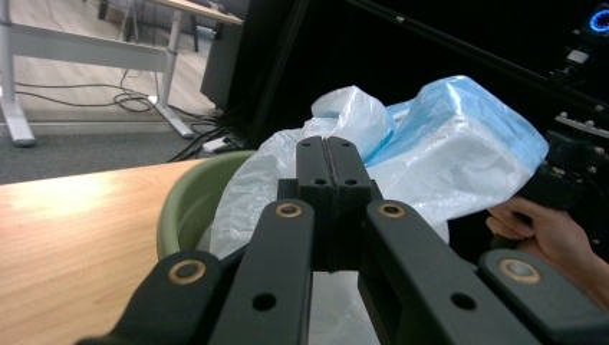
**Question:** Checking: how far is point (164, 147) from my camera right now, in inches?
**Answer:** 68.1 inches

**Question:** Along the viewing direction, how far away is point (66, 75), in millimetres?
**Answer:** 1937 millimetres

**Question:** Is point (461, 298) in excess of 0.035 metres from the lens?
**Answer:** yes

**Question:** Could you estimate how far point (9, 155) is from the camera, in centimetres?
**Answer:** 124.4 centimetres

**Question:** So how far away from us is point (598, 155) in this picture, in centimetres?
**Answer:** 28.9 centimetres

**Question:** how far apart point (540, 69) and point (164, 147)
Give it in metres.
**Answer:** 1.733 metres

